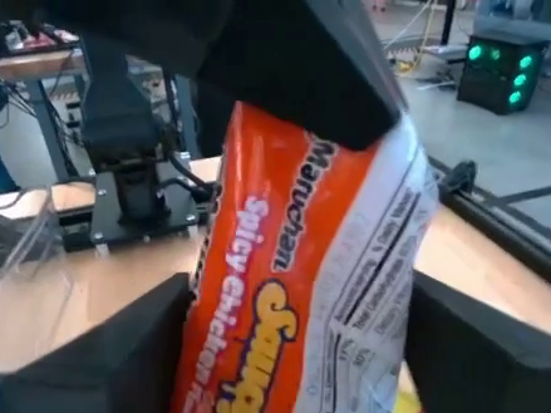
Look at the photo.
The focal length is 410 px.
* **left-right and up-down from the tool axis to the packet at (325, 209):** right: 0.6 centimeters, up: 3.0 centimeters
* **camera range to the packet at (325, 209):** 8.2 centimeters
